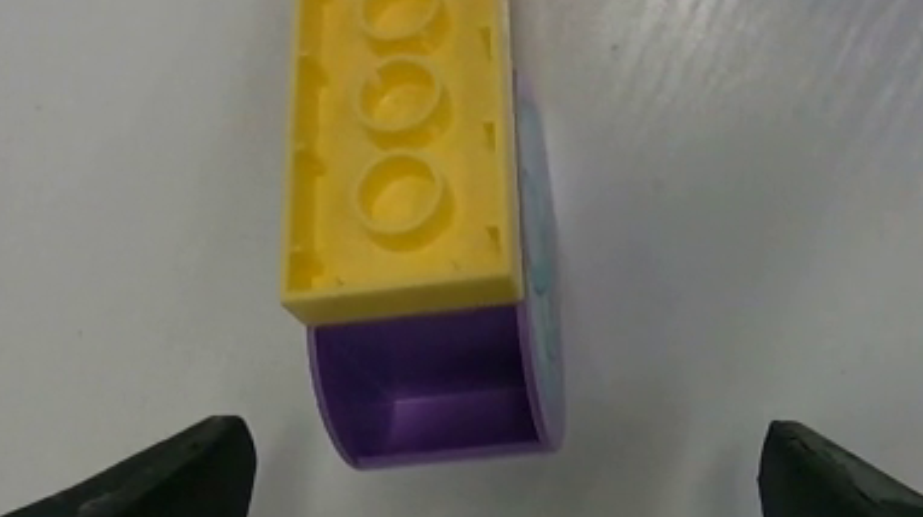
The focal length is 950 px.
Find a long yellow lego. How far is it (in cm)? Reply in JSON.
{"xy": [399, 179], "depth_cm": 13.5}
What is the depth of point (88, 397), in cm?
19.3
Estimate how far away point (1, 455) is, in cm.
19.8
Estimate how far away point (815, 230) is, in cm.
17.1
